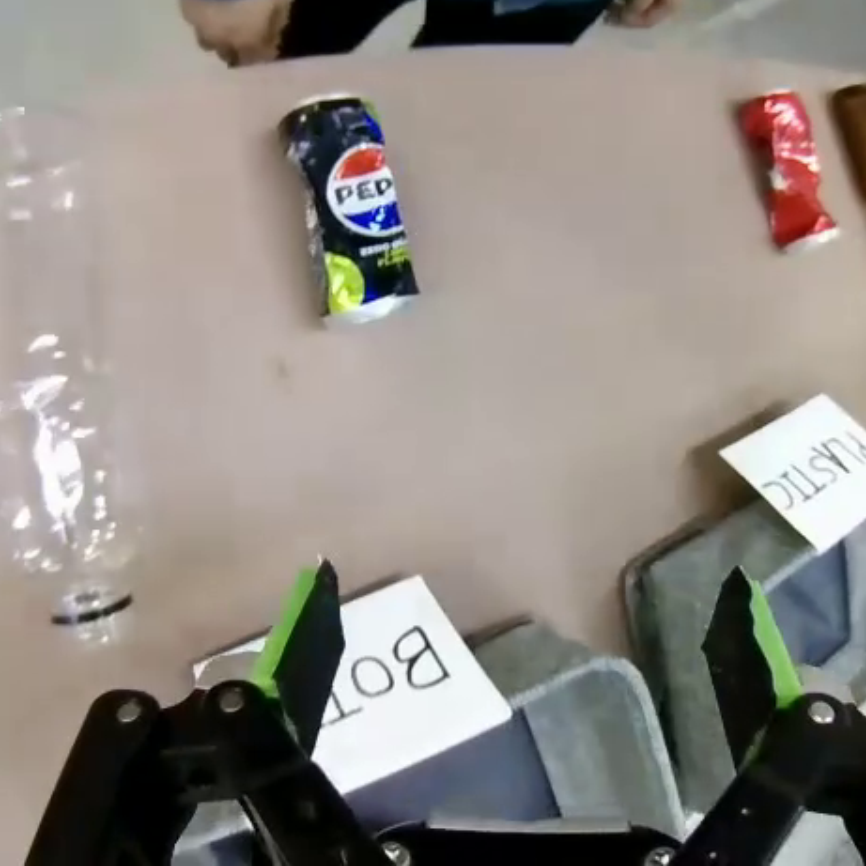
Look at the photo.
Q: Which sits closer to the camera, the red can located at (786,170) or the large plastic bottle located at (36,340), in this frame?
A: the large plastic bottle
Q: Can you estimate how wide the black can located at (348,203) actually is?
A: 45 millimetres
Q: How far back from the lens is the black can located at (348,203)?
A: 311 millimetres
